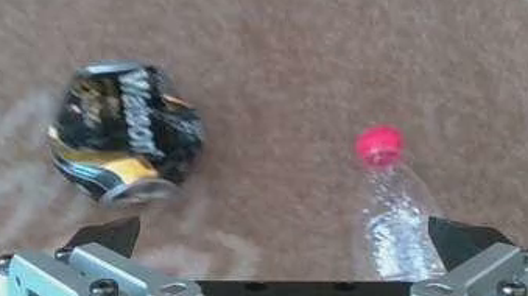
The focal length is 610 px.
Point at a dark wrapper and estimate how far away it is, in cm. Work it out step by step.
Location: (125, 133)
Edges: (61, 101), (191, 166)
Size in the image = sqrt((191 - 61)^2 + (166 - 101)^2) = 145 px
Real size: about 9.8 cm
Distance = focal length * real size / size in the image = 610 * 9.8 / 145 = 41.2 cm
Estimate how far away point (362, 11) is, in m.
0.54
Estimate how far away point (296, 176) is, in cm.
44.5
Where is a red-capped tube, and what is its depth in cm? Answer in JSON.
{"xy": [388, 209], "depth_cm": 42.9}
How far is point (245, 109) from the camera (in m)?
0.47
